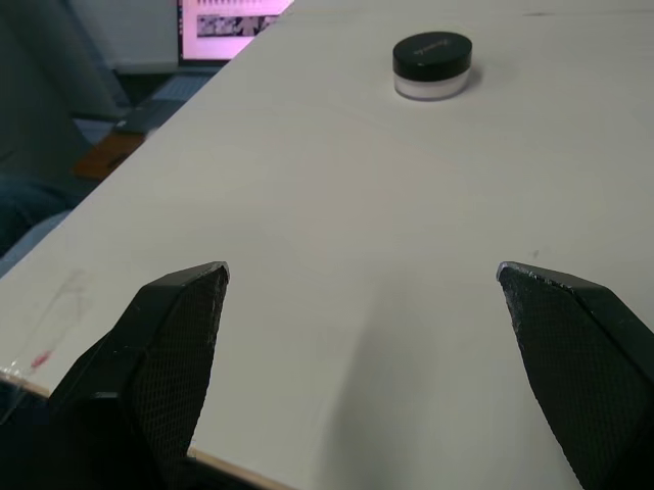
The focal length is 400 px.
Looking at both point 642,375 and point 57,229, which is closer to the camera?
point 642,375

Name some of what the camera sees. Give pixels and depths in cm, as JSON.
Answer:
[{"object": "loose compact", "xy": [433, 62], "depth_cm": 26.2}]

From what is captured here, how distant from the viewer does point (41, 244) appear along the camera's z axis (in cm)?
25.0

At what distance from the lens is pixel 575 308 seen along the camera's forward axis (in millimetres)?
71

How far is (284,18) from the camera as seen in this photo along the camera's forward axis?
45.3cm

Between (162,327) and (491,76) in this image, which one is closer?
(162,327)

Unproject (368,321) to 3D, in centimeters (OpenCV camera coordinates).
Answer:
(1.8, 3.3, 16.5)

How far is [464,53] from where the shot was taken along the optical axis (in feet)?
0.87

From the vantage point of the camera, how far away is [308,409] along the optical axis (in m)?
0.14

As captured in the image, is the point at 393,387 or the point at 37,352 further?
the point at 37,352

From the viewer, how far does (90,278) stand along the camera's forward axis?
220 millimetres

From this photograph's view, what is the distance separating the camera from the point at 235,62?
390 mm

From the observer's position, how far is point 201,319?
0.270 feet

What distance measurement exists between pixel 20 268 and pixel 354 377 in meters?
0.21

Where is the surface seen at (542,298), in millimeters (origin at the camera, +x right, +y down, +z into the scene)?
(45, 12, 83)

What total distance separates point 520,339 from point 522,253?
90 mm

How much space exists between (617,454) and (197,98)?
0.36 meters
